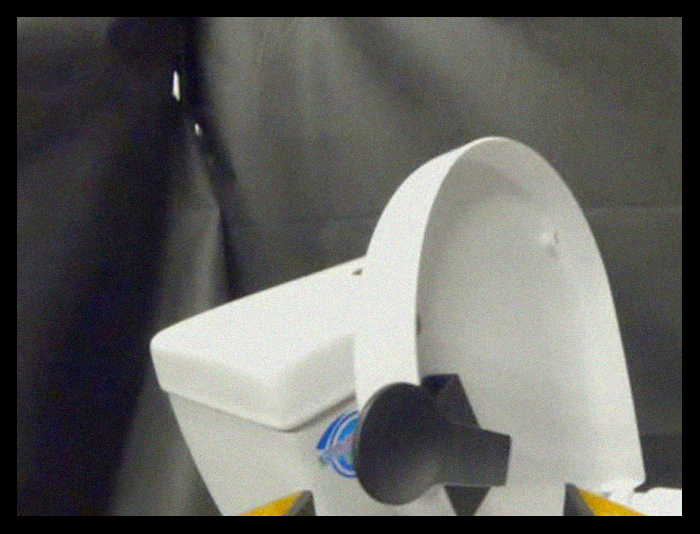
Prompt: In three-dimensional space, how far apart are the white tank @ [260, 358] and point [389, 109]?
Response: ~20 in

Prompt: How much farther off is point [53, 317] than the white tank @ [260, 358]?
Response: ~8 in

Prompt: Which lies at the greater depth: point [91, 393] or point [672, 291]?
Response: point [672, 291]

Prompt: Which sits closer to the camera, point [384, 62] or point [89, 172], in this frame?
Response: point [89, 172]

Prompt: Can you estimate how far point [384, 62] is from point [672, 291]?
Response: ~20 in

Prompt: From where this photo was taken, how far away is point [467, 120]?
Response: ~24 in

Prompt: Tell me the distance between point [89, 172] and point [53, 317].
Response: ~6 in

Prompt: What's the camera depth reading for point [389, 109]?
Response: ~24 in

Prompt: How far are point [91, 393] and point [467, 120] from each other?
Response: ~22 in

